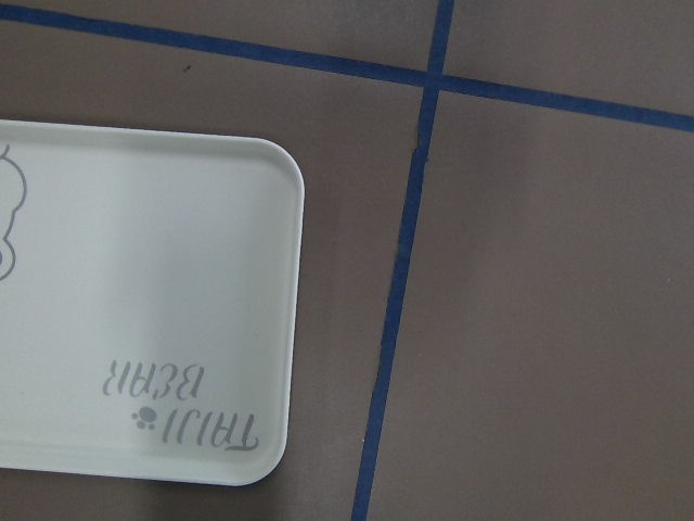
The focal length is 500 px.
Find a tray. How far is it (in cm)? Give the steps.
Location: (150, 243)
Endpoints: (129, 476), (153, 131)
Span in pixels = sqrt((153 - 129)**2 + (476 - 131)**2) = 346 px
Physical span ~ 22.7 cm
Depth = focal length * physical span / span in pixels = 500 * 22.7 / 346 = 32.8 cm
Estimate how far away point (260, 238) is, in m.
0.33
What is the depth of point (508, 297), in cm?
33.4
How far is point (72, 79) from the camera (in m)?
0.33
